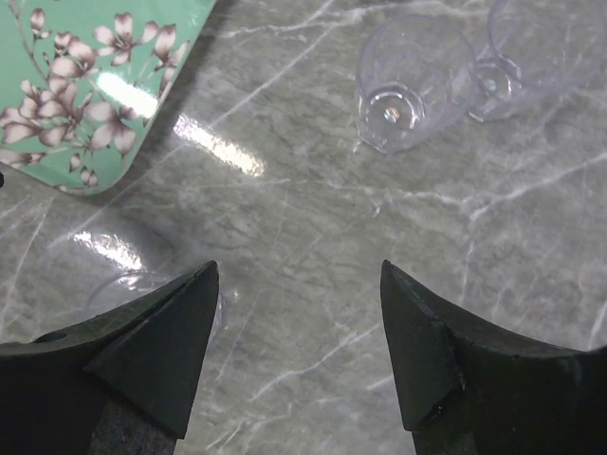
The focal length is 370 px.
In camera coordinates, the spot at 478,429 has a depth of 66 mm.
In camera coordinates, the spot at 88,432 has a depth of 68 mm.
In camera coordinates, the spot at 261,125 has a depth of 341 mm.
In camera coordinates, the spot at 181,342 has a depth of 107 mm.
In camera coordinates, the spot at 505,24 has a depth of 348 mm.
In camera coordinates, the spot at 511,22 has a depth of 348 mm.
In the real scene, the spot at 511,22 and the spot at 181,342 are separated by 400 mm, point to point.
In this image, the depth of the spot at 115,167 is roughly 334 mm.
